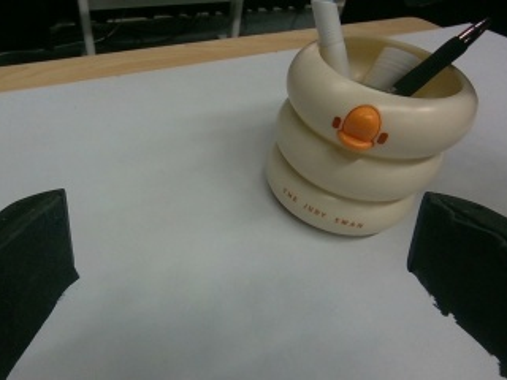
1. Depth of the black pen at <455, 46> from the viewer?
19 centimetres
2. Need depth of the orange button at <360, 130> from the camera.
16 centimetres
